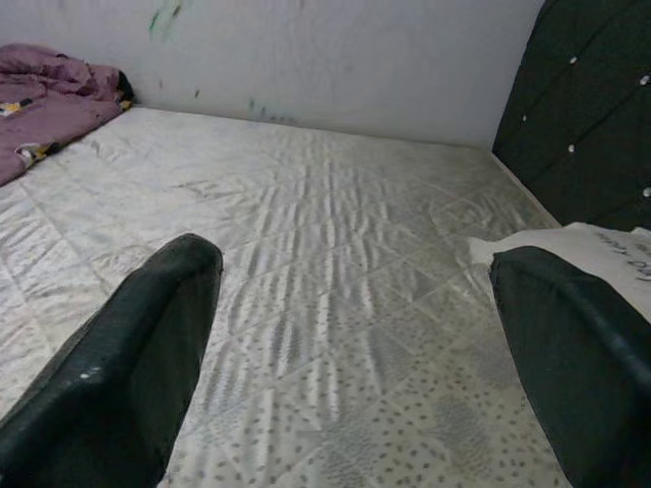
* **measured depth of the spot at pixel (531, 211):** 1.086 m
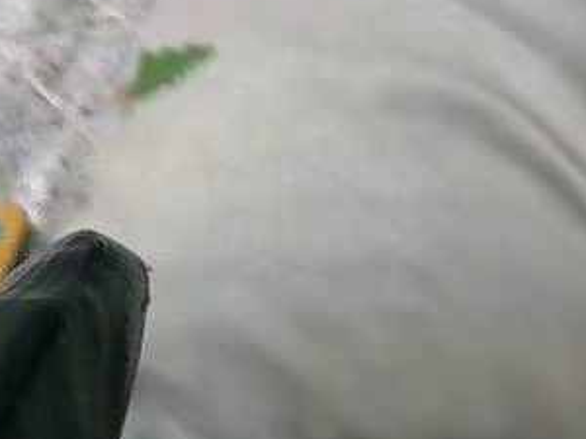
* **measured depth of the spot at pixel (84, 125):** 0.489 m
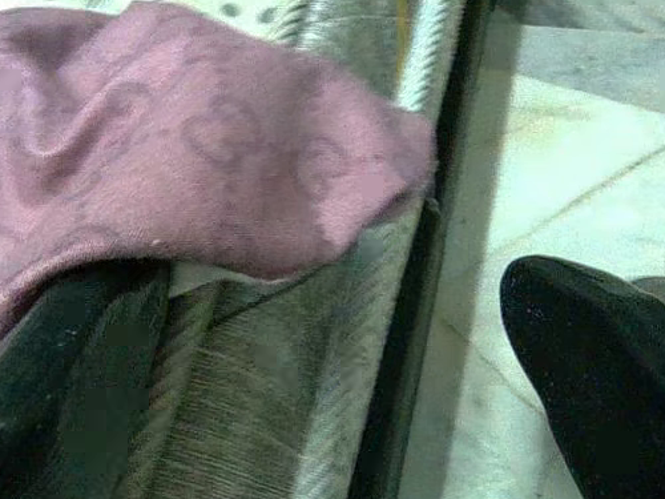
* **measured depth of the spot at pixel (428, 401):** 0.545 m
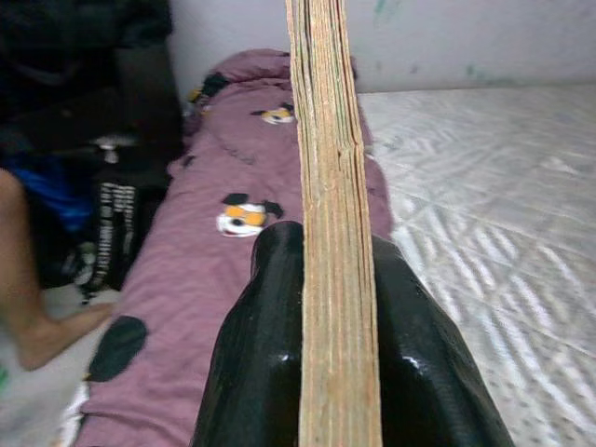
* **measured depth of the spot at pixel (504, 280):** 0.575 m
